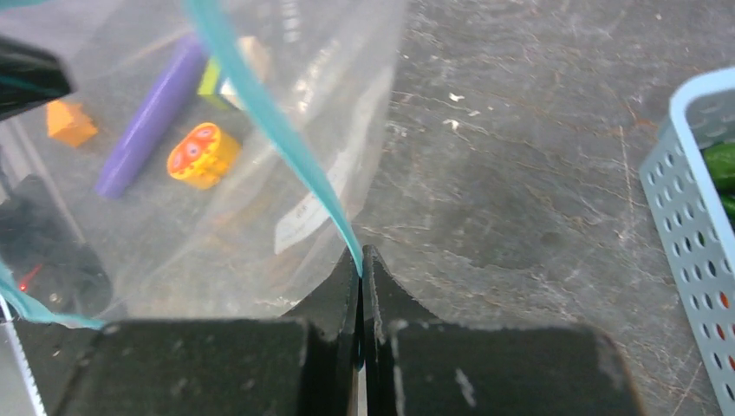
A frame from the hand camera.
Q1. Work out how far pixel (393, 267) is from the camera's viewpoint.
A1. roughly 28.9 cm

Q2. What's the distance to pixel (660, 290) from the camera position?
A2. roughly 22.9 cm

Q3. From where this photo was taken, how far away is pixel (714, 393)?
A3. roughly 20.9 cm

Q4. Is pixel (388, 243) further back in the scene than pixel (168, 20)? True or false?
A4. false

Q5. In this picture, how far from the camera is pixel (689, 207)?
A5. roughly 19.1 cm

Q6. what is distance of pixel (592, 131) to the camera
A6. roughly 26.8 cm

